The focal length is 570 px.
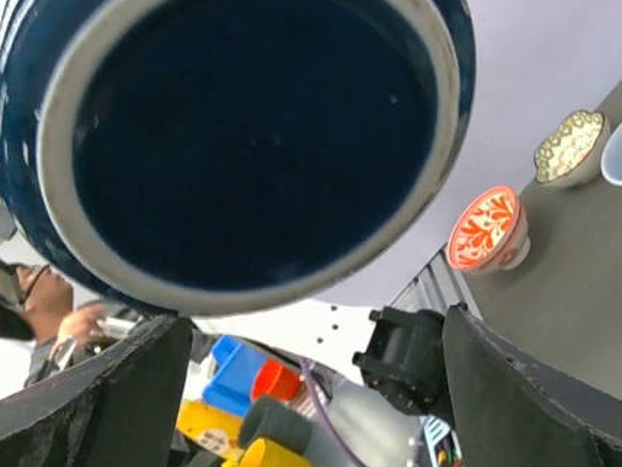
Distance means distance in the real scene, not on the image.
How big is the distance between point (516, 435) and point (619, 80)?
2.560 ft

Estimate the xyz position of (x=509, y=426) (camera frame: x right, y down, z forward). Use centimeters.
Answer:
(3.2, 3.1, 9.0)

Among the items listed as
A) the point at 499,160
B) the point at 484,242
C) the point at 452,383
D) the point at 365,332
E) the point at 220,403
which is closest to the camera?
the point at 452,383

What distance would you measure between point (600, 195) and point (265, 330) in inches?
15.26

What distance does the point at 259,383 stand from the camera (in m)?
1.050

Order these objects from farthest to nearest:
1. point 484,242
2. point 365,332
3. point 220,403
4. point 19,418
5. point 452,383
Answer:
point 220,403, point 484,242, point 365,332, point 452,383, point 19,418

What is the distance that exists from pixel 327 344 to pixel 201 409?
469 mm

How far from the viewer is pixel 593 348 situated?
50.1cm

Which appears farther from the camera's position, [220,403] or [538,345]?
[220,403]

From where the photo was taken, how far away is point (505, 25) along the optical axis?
0.707m

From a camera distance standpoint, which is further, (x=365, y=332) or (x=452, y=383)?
(x=365, y=332)

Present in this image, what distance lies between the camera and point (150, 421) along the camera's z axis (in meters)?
0.108

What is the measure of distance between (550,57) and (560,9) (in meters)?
0.058

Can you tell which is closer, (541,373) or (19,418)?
(19,418)

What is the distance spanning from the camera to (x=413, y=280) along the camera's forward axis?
87.6 cm

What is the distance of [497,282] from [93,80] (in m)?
0.653

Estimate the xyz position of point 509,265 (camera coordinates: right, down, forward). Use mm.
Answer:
(236, 38, 667)

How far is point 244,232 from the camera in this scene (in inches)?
4.77

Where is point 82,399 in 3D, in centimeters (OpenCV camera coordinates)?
(-3.5, 2.5, 8.7)

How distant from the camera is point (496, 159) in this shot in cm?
78.4

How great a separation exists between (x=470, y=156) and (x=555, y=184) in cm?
16.4

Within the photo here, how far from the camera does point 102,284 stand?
114mm

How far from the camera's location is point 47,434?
74mm
